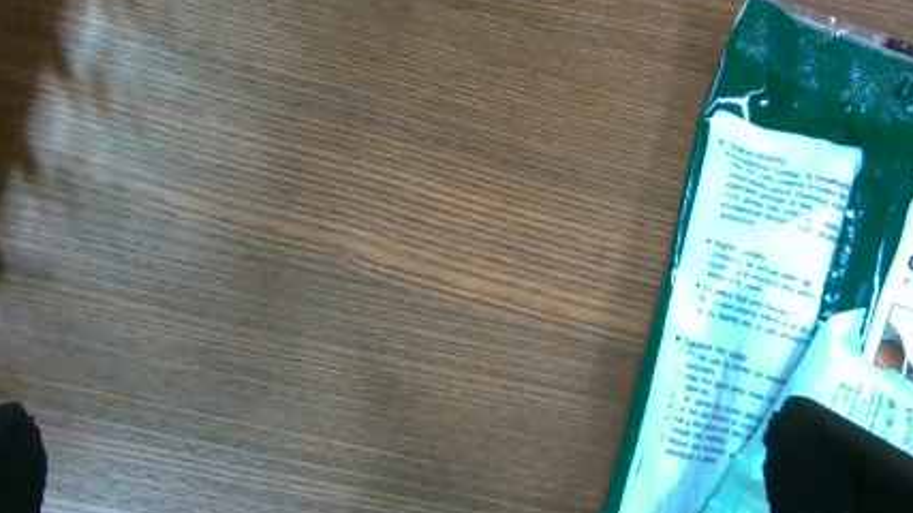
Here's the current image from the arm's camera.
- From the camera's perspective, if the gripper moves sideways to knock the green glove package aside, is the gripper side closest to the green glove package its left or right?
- right
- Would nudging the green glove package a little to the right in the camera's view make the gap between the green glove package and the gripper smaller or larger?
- larger
